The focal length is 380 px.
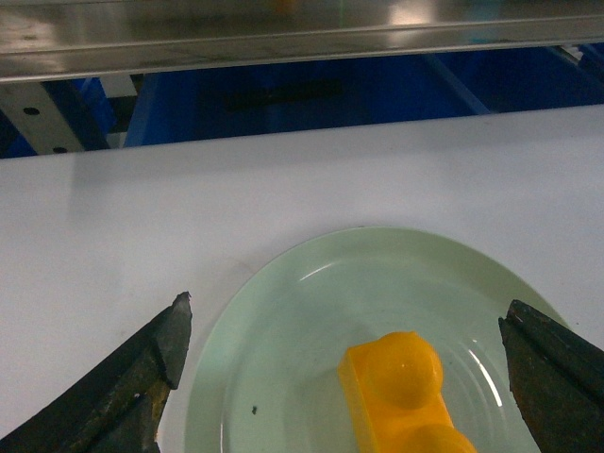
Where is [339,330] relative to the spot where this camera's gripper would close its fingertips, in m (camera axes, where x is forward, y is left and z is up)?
(0.094, -0.006, -0.027)

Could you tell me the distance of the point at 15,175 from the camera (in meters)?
0.250

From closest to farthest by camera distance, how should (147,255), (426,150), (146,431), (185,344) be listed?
(146,431), (185,344), (147,255), (426,150)

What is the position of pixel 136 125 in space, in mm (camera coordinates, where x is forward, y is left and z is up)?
(369, 169, 105)

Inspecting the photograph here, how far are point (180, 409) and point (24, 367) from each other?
0.081 m

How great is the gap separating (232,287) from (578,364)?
0.162 m

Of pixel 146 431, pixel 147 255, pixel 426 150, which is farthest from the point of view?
pixel 426 150

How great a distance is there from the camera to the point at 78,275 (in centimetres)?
21.2

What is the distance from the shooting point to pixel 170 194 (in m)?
0.245

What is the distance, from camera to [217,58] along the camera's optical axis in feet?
0.651

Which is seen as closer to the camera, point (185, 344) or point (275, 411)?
point (185, 344)

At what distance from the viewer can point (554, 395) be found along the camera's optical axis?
3.14 inches

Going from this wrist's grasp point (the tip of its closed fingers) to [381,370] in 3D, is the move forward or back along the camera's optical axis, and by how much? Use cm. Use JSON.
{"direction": "forward", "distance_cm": 3.3}

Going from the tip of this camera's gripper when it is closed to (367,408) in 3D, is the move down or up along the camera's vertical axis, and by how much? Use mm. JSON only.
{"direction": "down", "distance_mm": 39}

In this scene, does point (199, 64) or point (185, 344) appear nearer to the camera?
point (185, 344)

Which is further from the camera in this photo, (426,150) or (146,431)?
(426,150)

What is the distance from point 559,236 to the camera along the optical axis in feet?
0.791

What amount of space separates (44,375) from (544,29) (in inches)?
12.72

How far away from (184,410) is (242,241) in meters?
0.094

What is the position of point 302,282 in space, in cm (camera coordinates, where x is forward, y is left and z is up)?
(20.5, 0.5, -2.6)

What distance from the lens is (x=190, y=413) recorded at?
0.522 ft

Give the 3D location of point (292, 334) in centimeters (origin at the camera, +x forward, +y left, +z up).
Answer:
(19.1, 0.9, -5.1)

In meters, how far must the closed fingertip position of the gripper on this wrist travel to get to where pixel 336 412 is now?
0.094

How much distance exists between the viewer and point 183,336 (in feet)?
0.348

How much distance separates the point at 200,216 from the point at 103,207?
0.062 m

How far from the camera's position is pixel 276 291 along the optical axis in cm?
19.9

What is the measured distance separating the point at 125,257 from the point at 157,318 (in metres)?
0.148
